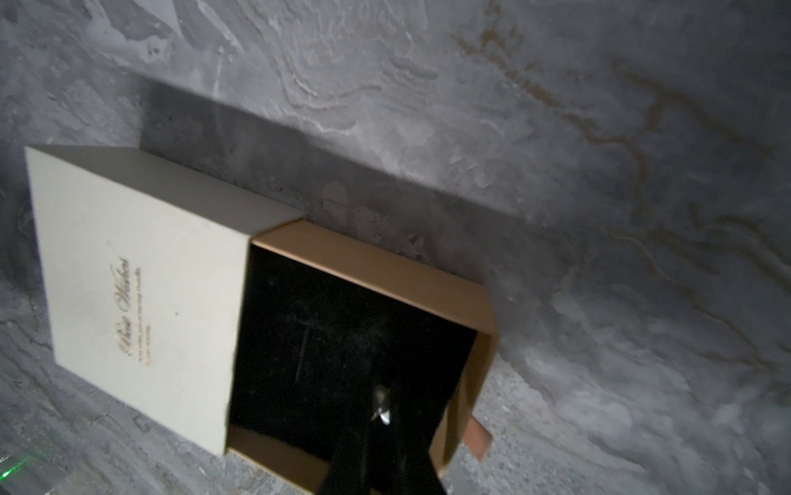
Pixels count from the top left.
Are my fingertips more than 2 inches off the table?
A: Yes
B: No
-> B
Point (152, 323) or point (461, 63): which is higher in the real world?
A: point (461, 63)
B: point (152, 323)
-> B
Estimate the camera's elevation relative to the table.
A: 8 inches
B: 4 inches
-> B
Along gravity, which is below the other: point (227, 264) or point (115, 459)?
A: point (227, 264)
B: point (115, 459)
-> B
